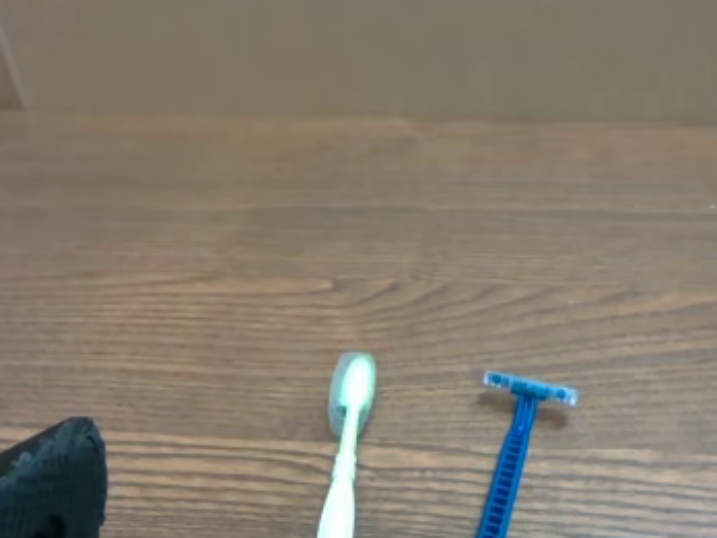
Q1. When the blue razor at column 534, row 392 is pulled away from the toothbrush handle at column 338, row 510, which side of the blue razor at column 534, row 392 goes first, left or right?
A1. right

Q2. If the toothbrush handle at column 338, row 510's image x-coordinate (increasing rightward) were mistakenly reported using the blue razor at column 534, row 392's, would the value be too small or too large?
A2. too large

